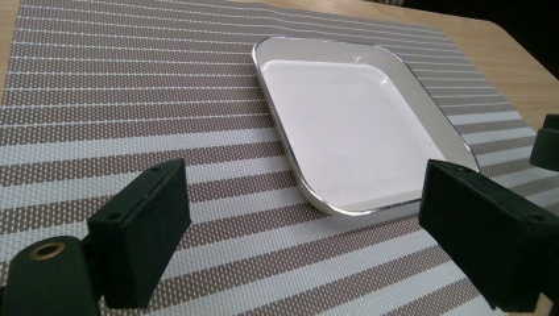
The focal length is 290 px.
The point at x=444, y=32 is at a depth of 39.2 cm.
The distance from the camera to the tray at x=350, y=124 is 22.5 cm.
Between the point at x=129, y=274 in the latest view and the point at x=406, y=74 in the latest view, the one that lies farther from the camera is the point at x=406, y=74 in the latest view.
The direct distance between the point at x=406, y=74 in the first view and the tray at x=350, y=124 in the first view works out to 8.2 cm.
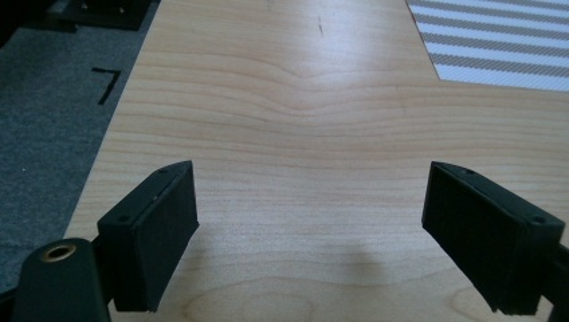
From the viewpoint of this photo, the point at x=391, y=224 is 12.4 cm away.
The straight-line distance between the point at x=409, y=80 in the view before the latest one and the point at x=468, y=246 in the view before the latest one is 21.0 cm.
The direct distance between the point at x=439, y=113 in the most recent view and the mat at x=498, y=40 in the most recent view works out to 10.6 cm.
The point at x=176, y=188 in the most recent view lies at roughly 7.9 cm from the camera.
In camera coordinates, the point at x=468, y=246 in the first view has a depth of 7.7 cm.
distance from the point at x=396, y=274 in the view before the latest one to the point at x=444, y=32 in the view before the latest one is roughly 37.1 cm
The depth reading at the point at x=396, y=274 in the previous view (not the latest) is 16.3 cm.
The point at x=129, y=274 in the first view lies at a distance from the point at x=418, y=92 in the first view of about 25.4 cm.
